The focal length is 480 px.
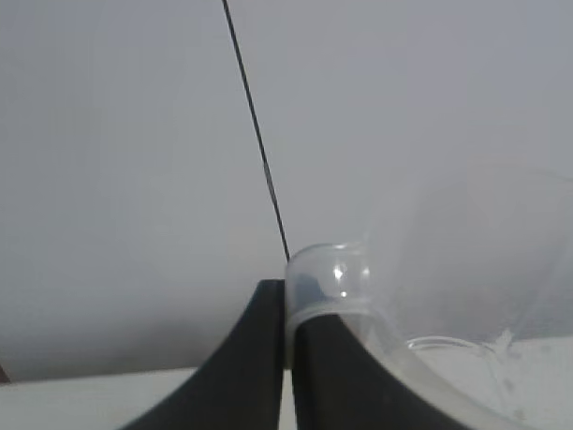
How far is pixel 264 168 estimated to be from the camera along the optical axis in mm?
485

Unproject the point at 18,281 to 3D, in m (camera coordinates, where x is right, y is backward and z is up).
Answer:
(-0.313, -0.576, -0.077)

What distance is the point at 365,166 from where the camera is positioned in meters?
0.477

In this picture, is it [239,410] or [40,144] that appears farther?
[40,144]

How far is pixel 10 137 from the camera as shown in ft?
1.600

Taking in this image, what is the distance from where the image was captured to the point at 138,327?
1.967 ft

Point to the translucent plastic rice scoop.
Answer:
[438, 315]

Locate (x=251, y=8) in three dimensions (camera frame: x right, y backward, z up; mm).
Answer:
(-30, -416, 179)

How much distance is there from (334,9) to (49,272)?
42.6cm

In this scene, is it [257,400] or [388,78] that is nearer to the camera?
[257,400]

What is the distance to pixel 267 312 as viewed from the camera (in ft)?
0.326

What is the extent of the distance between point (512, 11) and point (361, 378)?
0.407 m

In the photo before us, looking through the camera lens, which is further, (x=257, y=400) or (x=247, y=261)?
(x=247, y=261)

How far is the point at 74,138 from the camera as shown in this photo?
1.586 feet

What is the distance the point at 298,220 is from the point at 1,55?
0.319 metres

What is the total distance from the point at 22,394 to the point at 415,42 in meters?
0.513

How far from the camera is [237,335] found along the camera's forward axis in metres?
0.091

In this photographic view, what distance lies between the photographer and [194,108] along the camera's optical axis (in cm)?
46.0
